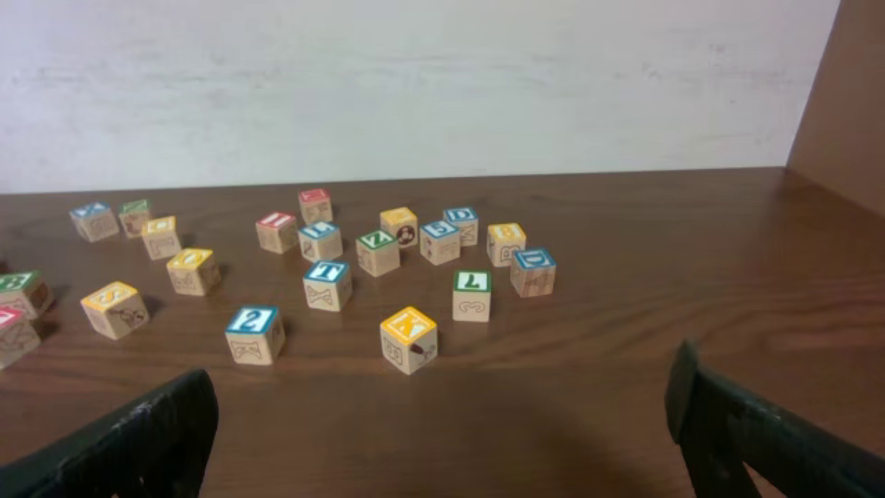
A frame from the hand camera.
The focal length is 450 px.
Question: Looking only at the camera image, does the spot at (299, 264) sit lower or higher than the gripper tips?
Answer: higher

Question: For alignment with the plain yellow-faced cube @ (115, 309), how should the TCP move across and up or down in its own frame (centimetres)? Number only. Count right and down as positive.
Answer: (-25.0, 11.4)

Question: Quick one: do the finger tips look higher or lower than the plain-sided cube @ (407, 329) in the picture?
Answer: lower

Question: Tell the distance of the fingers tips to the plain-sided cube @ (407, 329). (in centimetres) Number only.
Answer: 22.1

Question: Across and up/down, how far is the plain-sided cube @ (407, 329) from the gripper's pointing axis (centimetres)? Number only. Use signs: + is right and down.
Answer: (-2.3, 11.1)

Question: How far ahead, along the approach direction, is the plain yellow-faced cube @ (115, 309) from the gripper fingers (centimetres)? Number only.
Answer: 21.8

